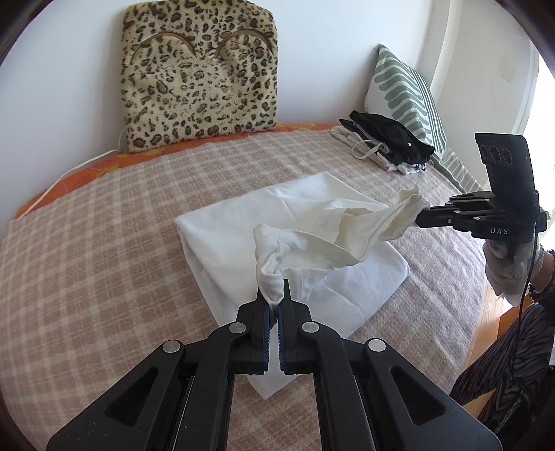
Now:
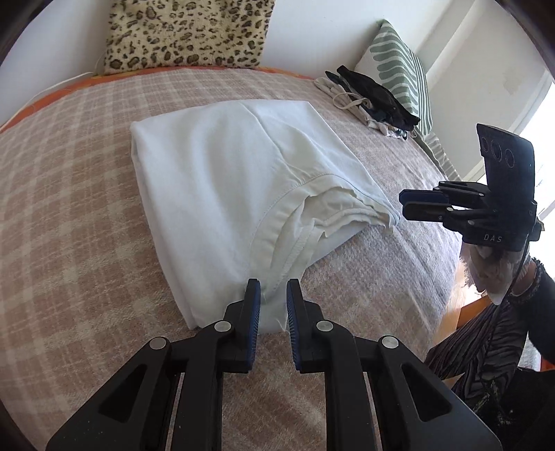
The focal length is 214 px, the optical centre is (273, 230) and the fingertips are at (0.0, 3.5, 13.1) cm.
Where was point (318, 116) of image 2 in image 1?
[340, 182]
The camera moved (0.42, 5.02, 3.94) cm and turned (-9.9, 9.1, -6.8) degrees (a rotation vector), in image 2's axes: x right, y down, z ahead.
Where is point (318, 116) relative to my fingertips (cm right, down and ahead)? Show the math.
Match in image 1: (340, 182)
Lens distortion: too large to triangulate
Estimated depth ≈ 24.5 cm
Right of the camera ≈ 5.9 cm
Down from the camera ≈ -14.7 cm
From the fingertips = (right, down, depth) − fingertips = (5.9, -14.7, 24.5) − (0.0, 3.5, 13.1) = (5.9, -18.2, 11.4) cm
Would the fingertips close on that exact spot? no
